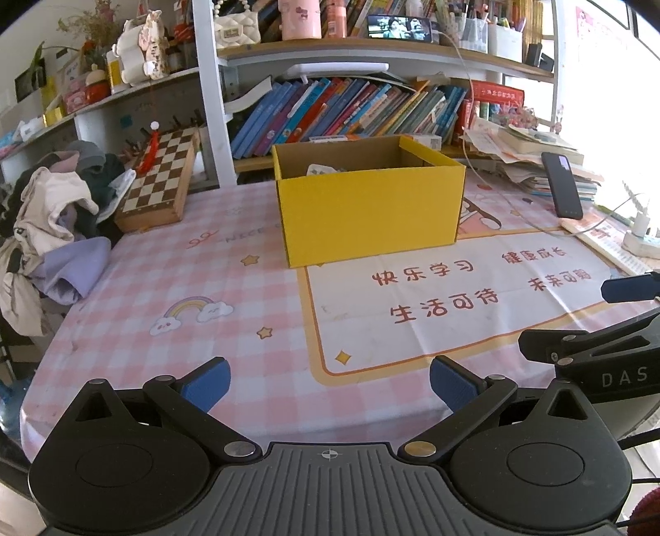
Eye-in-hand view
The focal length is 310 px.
(1) Is point <370, 379> nearer to the camera than point <176, 223>, or the other way round?
a) point <370, 379>
b) point <176, 223>
Solution: a)
(2) How far do you reckon point <370, 379> is from point <347, 386>?
a) 20 millimetres
b) 4 millimetres
c) 9 millimetres
Solution: a)
(3) How far apart, point to point, are point <152, 71> and point <176, 223>?
a) 340 millimetres
b) 657 millimetres
Solution: a)
(4) What's the camera depth reading for point <347, 386>?
a) 248 millimetres
b) 129 millimetres
Solution: a)
(5) I'm trying to tell which is farther from the camera, point <428, 48> or point <395, 331>.
a) point <428, 48>
b) point <395, 331>
Solution: a)
